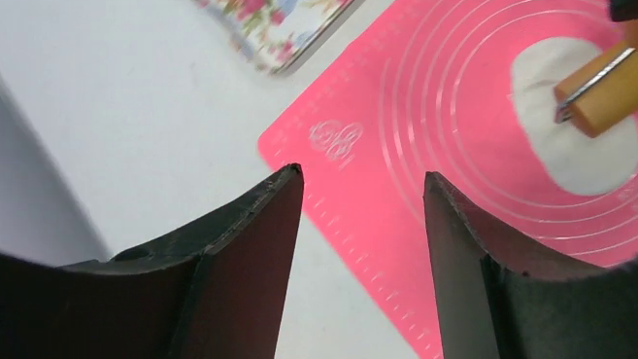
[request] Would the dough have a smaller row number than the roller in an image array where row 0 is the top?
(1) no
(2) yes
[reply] 1
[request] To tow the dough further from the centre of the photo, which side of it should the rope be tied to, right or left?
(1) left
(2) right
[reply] 2
